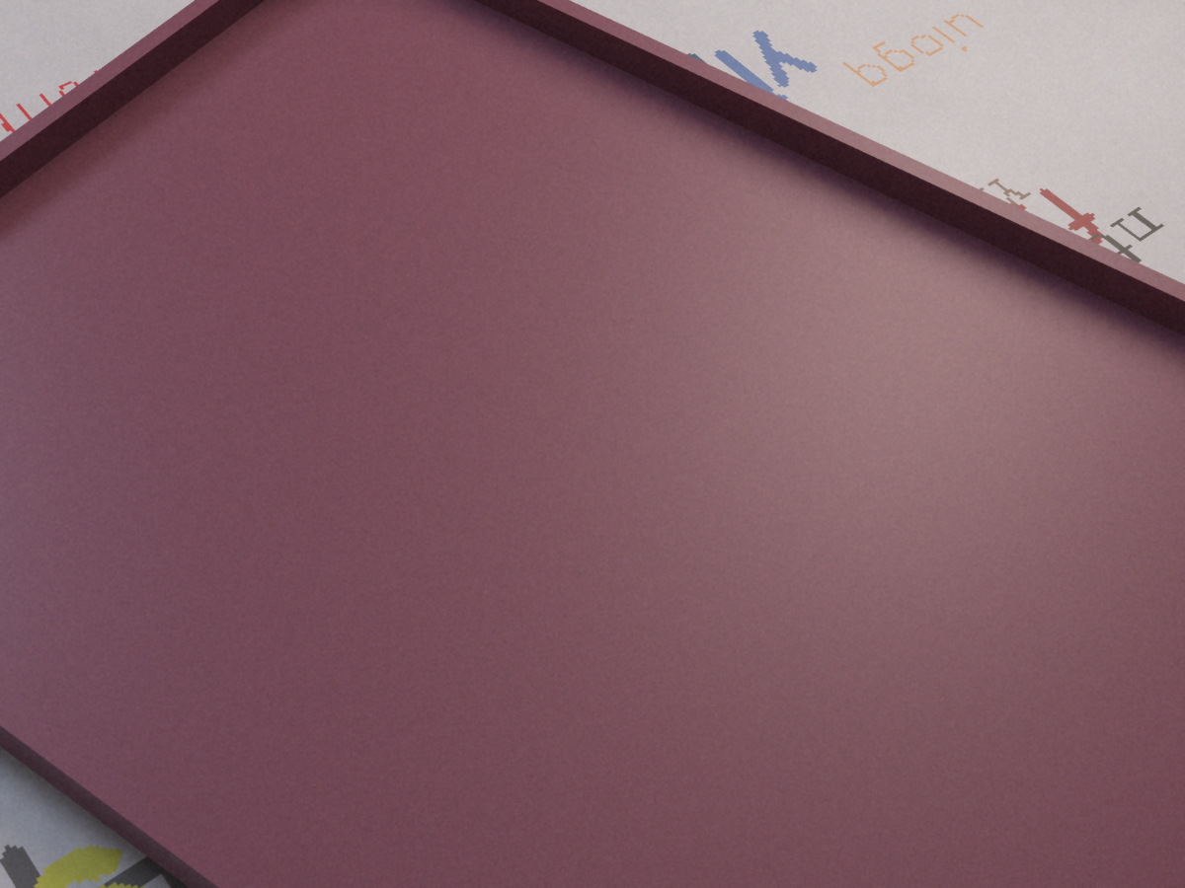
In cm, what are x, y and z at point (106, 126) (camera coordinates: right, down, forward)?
(-9.1, -6.0, 31.4)

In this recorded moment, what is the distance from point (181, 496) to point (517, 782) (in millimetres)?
73

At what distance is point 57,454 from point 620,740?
0.10 metres

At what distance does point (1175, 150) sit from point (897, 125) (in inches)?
2.11

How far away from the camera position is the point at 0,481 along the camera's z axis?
0.865 feet

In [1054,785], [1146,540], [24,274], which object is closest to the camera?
[1054,785]

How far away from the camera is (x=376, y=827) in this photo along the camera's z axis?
230mm

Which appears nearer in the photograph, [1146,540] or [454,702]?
[454,702]

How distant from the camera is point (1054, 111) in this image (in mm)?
329

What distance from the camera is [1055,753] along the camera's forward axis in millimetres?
239

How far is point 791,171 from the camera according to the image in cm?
31.2

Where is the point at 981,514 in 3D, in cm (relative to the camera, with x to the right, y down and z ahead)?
(6.1, 1.1, 26.5)

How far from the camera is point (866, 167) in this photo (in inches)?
12.08

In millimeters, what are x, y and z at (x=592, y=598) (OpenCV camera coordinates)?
(0, 23, 253)

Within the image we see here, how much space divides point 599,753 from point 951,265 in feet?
0.38

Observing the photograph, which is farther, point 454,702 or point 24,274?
point 24,274

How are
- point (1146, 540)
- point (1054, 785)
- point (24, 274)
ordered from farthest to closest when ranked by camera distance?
point (24, 274), point (1146, 540), point (1054, 785)

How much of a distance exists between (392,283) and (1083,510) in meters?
0.12

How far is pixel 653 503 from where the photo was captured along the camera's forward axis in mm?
264

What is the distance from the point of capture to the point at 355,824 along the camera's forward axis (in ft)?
0.75

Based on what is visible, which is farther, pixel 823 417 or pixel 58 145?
pixel 58 145

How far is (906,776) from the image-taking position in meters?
0.24
